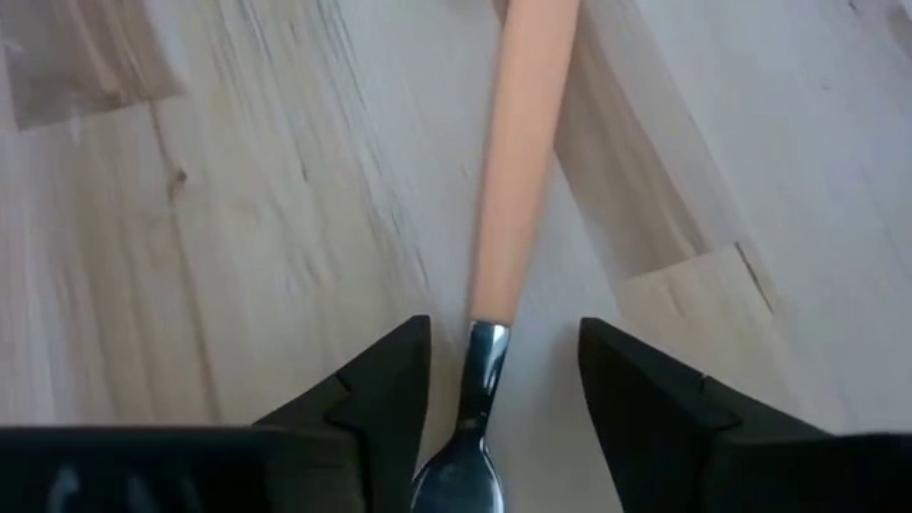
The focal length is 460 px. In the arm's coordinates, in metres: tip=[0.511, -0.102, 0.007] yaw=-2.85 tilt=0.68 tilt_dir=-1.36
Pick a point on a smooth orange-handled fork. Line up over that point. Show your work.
Smooth orange-handled fork: at (516, 171)
Where the gripper would land: (507, 336)
Offset right in the image ≈ 0.002 m
Offset up in the image ≈ 0.037 m
Image right, in the arm's axes = (cos(yaw), sin(yaw)) = (cos(-2.85), sin(-2.85)) = (-0.958, -0.287)
Image up, in the arm's axes = (-sin(yaw), cos(yaw)) = (0.287, -0.958)
Move = offset right · image right + offset up · image up = 0.002 · (-0.958, -0.287) + 0.037 · (0.287, -0.958) = (0.009, -0.036) m
Goal = tip + move = (0.511, -0.102) + (0.009, -0.036) = (0.520, -0.138) m
Distance to move = √(0.009² + (-0.036)²) = 0.037 m
Lined up before moving (within 0.02 m)? 0.037 ≥ 0.02, so no
